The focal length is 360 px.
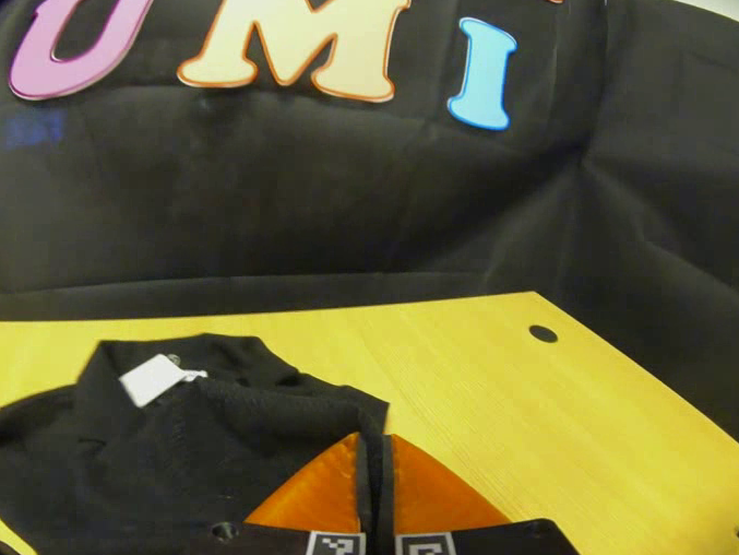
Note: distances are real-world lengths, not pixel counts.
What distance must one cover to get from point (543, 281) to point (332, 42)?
2.545ft

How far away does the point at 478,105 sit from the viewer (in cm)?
53.4

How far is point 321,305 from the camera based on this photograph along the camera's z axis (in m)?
0.562

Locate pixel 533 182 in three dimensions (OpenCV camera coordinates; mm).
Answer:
(357, -239, 674)

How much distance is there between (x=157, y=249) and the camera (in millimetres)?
411

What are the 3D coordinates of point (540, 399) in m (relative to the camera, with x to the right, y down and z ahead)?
(0.254, 0.204, 0.439)

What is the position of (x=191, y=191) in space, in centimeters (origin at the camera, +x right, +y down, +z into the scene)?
(-23.6, -13.0, 40.4)

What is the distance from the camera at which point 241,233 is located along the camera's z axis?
45.7 cm

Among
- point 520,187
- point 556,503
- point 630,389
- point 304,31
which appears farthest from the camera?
point 520,187

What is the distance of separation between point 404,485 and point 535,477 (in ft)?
1.099

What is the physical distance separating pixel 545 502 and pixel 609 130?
0.996m

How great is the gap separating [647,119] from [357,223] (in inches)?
38.07

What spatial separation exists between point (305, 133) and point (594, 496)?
65.0 centimetres

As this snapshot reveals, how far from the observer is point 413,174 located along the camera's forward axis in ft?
1.761

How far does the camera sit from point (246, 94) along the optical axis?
0.380 meters

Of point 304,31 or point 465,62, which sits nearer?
point 304,31

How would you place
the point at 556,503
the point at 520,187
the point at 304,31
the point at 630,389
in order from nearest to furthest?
the point at 556,503 → the point at 304,31 → the point at 630,389 → the point at 520,187

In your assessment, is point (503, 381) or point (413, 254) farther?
point (413, 254)

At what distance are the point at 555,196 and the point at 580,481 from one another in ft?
2.270

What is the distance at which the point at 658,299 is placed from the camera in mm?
756

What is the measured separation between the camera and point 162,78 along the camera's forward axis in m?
0.318

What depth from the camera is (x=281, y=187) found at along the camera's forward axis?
0.456 meters

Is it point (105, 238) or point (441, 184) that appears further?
point (441, 184)
